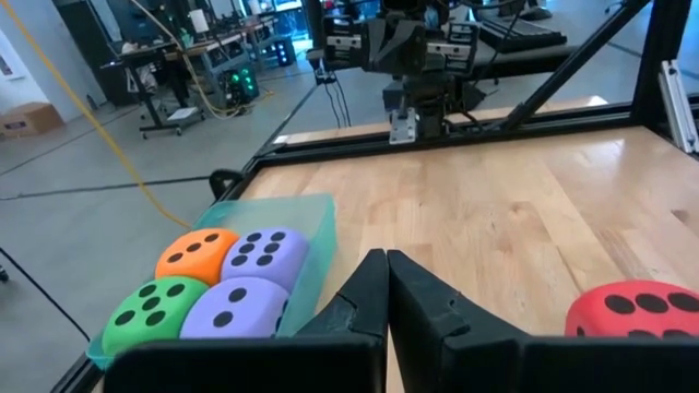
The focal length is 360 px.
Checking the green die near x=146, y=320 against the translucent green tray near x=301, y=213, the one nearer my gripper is the green die.
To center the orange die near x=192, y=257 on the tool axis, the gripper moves 7.2 inches to the left and 5.2 inches down.
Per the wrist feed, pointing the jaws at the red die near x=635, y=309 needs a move down.
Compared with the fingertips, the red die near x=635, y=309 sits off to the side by 7.0 inches to the right.
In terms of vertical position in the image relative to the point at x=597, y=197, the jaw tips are further down.
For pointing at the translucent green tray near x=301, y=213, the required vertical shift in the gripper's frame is down.
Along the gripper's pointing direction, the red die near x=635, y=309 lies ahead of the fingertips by 3.9 inches.
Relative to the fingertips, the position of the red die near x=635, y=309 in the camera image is lower.
